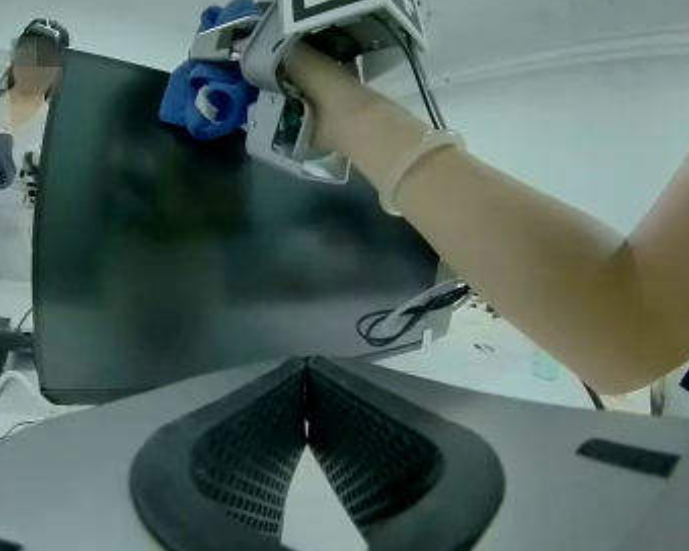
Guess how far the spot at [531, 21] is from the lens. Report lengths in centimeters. It's 226.2 centimeters away.
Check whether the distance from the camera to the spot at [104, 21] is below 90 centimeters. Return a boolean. false
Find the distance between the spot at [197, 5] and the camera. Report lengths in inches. 86.5 inches.
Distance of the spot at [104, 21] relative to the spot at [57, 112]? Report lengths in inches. Around 132.2 inches.
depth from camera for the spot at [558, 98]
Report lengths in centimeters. 248.0 centimeters, roughly.
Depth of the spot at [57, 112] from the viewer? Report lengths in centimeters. The depth is 17.2 centimeters.
